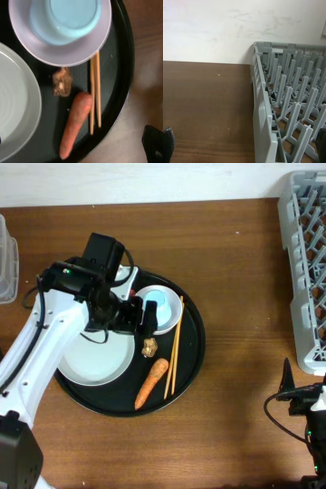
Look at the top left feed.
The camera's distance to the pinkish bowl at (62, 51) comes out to 20.5 centimeters.
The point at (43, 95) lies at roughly 23.0 centimeters from the camera.
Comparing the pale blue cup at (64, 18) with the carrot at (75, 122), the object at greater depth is the carrot.
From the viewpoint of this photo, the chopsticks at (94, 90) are 25.4 centimeters away.
